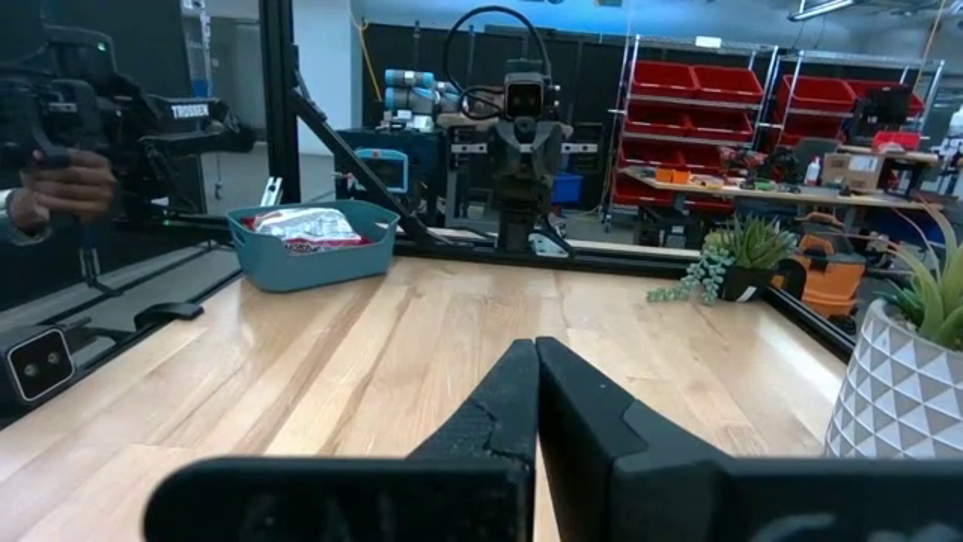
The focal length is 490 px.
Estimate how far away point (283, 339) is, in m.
0.483
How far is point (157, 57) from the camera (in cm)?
269.5
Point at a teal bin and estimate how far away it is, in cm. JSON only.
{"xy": [309, 261], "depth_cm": 59.0}
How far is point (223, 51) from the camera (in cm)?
356.3
